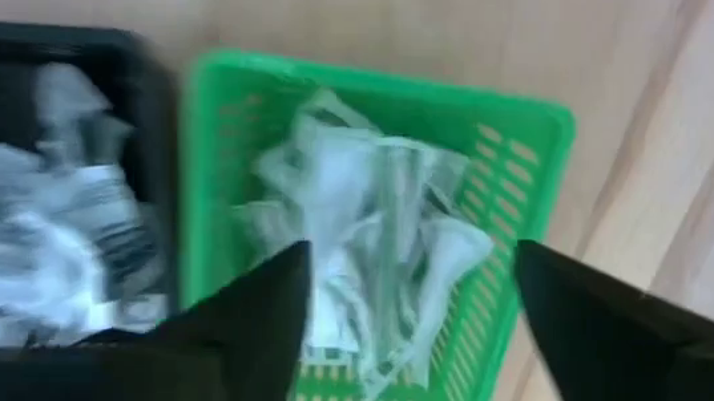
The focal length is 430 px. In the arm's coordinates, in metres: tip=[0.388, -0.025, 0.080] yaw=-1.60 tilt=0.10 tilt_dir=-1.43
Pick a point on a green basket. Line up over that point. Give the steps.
Green basket: at (521, 202)
Where the gripper would land: (383, 180)
Error right in the picture: about 0.044 m
Error up in the picture: about -0.001 m
Picture right, in the arm's axes = (cos(yaw), sin(yaw)) = (cos(-1.60), sin(-1.60)) = (-0.029, -1.000)
Picture up, in the arm's axes = (-sin(yaw), cos(yaw)) = (1.000, -0.029)
Move = error right * picture right + error up * picture up = 0.044 * (-0.029, -1.000) + (-0.001) * (1.000, -0.029) = (-0.002, -0.044) m
Goal = tip + move = (0.388, -0.025) + (-0.002, -0.044) = (0.386, -0.069) m
Length of the move = sqrt((-0.002)^2 + (-0.044)^2) = 0.044 m
Lined up before the move (within 0.02 m)? 0.044 >= 0.02, so no
